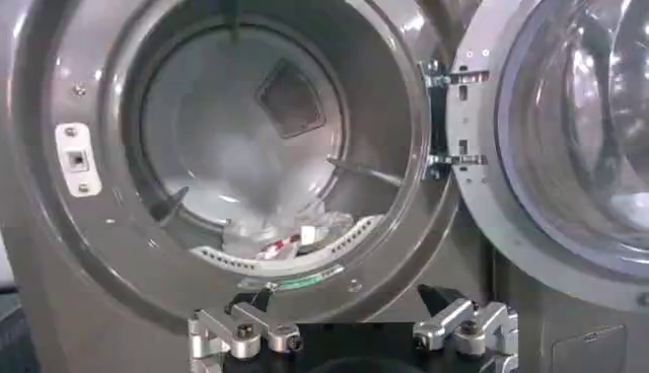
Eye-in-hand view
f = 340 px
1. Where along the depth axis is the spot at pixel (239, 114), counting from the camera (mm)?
259 millimeters.
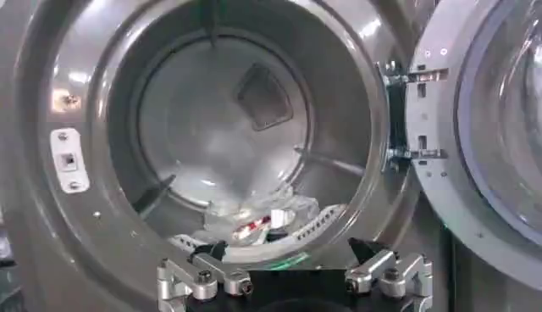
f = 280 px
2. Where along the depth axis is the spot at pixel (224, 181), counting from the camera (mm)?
247 millimeters.
